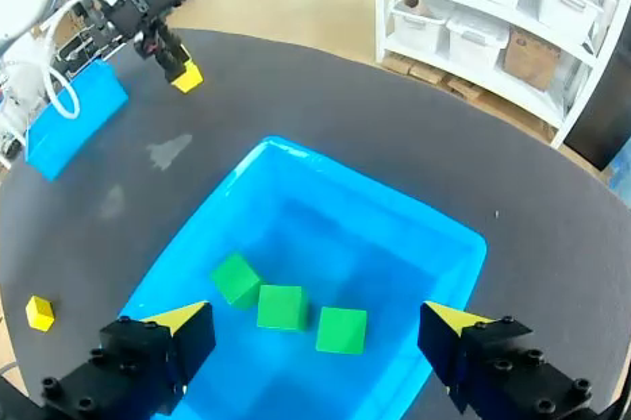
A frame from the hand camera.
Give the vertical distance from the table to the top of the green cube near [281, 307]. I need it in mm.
39
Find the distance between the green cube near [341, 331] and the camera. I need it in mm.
167
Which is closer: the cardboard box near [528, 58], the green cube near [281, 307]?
green cube
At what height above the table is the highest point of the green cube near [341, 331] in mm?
40
